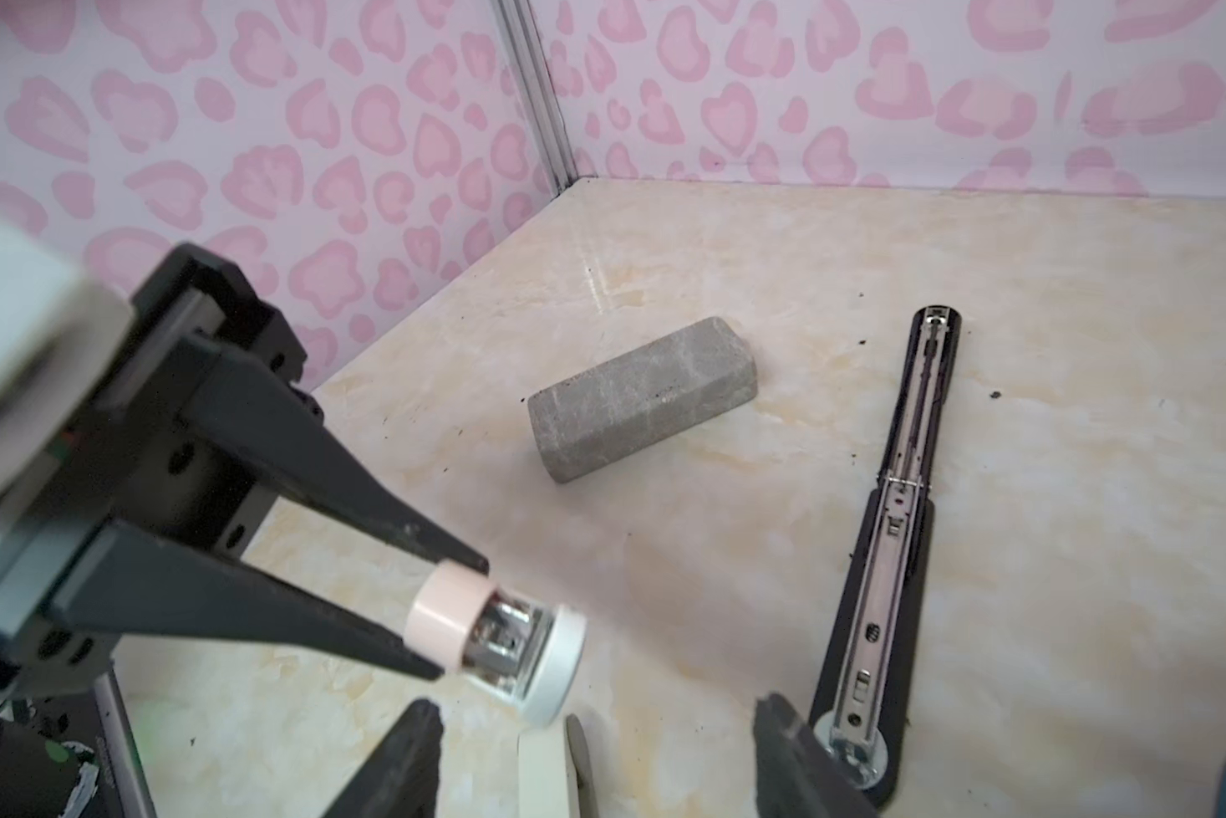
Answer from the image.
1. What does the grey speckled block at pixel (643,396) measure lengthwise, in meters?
Probably 0.159 m.
